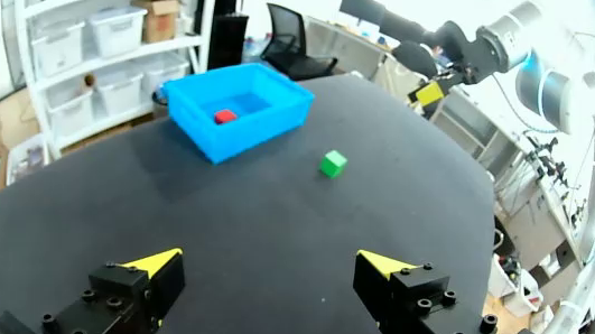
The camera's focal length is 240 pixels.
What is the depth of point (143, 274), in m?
0.07
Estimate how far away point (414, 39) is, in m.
2.22
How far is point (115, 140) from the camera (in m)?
0.35
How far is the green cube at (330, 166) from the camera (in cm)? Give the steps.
Physical size ~ 4.6 cm
Edge pixels: (325, 175), (340, 153)
Apparent size = sqrt((340 - 325)**2 + (175 - 153)**2) = 27 px
Distance from the camera = focal length * physical size / apparent size = 240 * 4.6 / 27 = 40.9 cm
